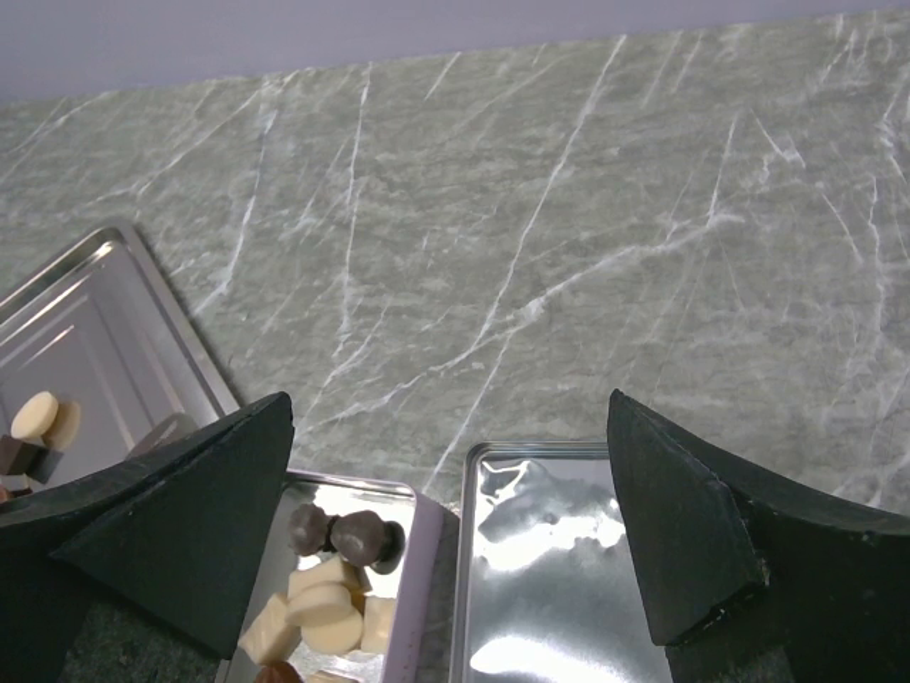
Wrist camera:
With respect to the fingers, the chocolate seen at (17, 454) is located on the left.
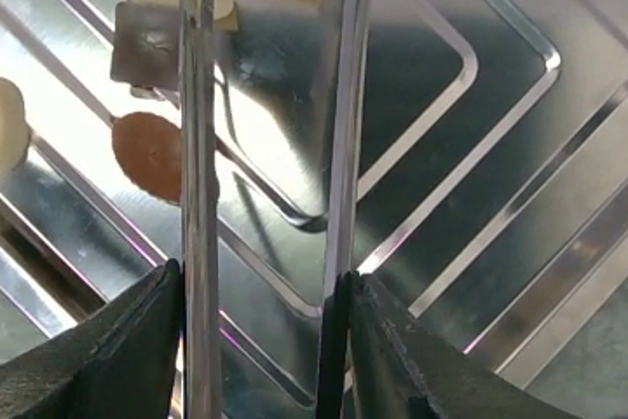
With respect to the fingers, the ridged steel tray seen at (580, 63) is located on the right.
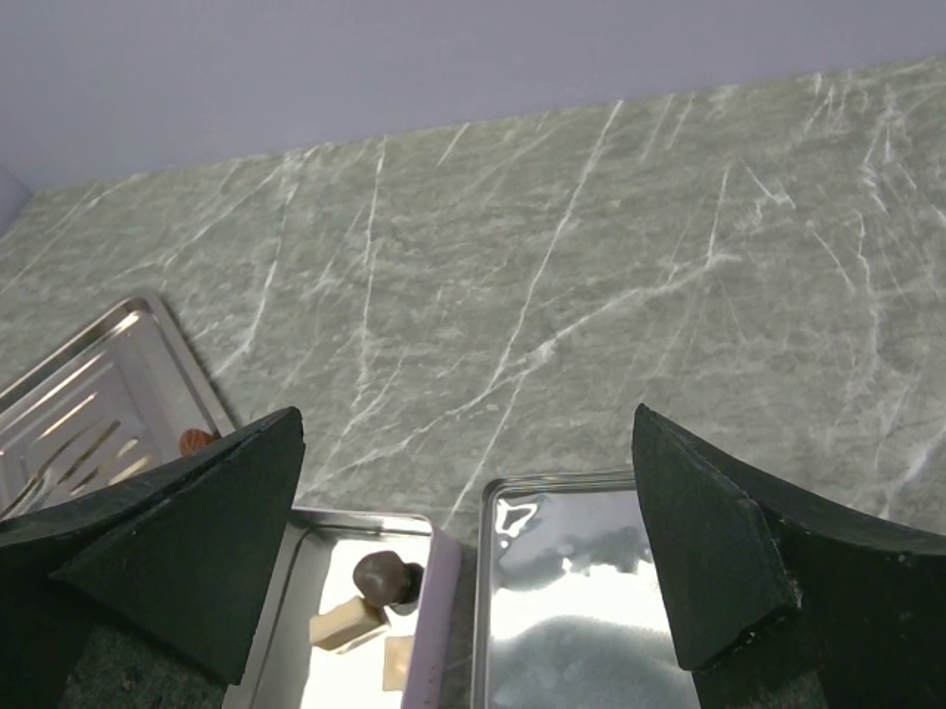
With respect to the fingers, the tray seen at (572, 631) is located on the right.
